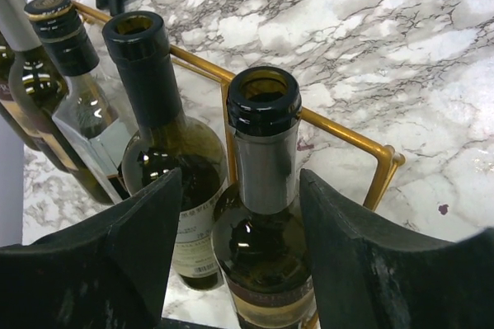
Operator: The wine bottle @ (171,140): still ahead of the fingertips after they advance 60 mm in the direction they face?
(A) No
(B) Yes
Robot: (A) No
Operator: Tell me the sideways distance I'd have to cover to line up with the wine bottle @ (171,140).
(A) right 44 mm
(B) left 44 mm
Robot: (B) left 44 mm
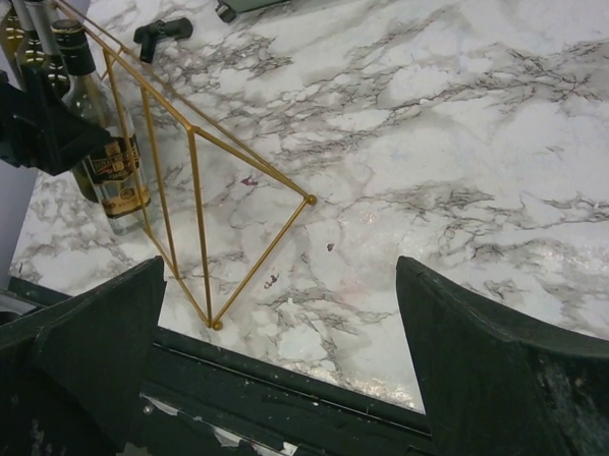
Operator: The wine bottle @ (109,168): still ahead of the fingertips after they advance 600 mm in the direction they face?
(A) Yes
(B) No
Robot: (B) No
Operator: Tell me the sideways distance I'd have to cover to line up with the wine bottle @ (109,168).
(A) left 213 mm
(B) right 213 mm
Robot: (A) left 213 mm
